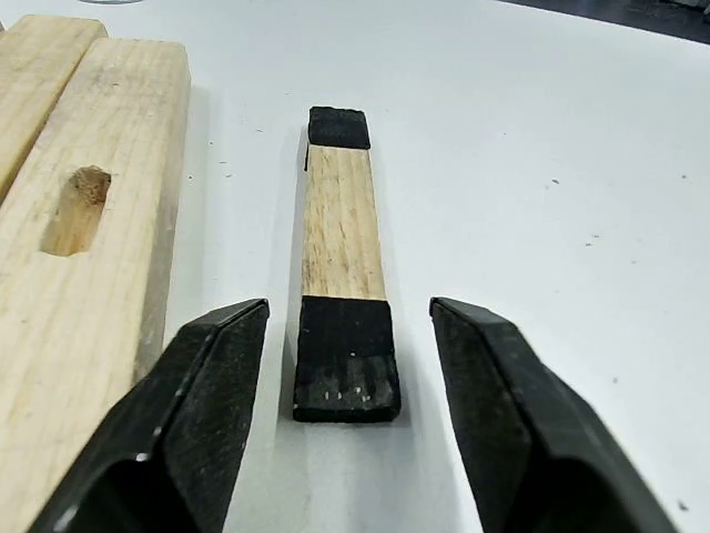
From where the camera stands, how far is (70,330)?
8.3 cm

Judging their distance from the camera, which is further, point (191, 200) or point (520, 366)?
point (191, 200)

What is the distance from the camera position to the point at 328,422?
0.092 m

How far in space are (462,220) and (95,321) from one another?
0.134m

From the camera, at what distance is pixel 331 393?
0.091 metres

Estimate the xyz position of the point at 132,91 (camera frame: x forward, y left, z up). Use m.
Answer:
(0.139, 0.091, 0.081)

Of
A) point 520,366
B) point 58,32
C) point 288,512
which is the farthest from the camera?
point 58,32

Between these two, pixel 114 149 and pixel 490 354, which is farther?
pixel 114 149

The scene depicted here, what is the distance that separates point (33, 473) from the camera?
67 mm

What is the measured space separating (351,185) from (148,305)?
8.4cm

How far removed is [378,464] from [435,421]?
21mm

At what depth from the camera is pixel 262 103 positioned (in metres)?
0.176

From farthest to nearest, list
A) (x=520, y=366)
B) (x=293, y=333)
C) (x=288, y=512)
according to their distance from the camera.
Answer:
1. (x=293, y=333)
2. (x=288, y=512)
3. (x=520, y=366)

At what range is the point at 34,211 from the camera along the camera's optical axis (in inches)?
3.95

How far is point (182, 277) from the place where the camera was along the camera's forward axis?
0.116m

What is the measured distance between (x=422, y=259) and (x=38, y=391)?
0.121 meters

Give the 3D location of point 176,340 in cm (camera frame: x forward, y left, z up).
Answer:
(6.9, 3.6, -1.1)

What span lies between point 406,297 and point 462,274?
0.084ft

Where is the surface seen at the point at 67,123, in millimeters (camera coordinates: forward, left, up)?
(123, 105, 60)

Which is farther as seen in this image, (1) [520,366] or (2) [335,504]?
(2) [335,504]

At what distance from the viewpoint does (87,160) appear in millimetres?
115

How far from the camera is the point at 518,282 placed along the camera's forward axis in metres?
0.133

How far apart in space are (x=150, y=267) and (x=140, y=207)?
2.4 centimetres
